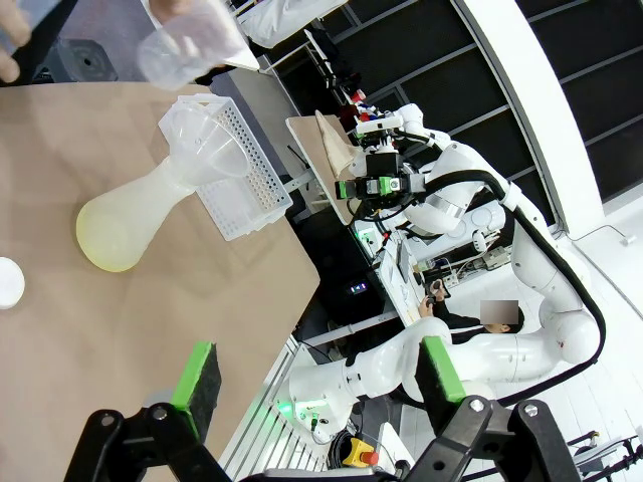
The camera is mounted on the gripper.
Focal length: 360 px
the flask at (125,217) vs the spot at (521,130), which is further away the spot at (521,130)
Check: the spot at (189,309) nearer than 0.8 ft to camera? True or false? false
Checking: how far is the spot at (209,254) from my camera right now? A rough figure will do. 2 ft
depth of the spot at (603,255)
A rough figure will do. 11 ft
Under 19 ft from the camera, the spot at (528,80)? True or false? true
